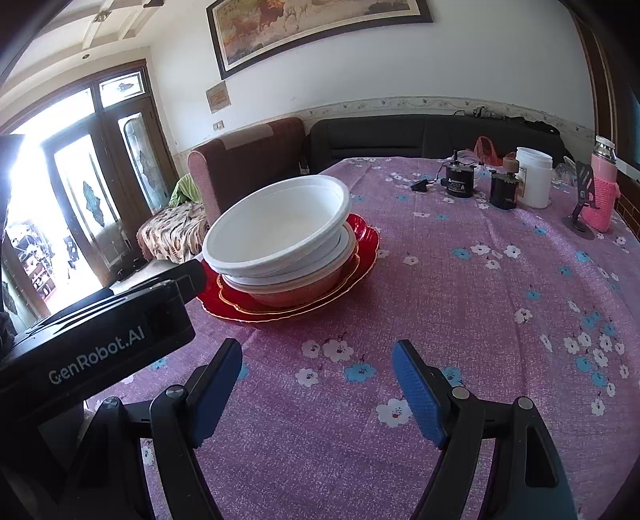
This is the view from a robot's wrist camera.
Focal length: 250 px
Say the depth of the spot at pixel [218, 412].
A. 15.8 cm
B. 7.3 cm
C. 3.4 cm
B. 7.3 cm

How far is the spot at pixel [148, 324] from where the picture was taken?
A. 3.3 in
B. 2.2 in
B. 2.2 in

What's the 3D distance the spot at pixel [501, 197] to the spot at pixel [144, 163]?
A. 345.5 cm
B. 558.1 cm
A. 345.5 cm

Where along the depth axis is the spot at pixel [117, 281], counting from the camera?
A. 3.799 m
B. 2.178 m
B. 2.178 m

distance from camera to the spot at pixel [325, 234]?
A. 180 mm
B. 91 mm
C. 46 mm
A. 180 mm

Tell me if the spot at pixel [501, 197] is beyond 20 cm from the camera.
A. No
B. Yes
B. Yes

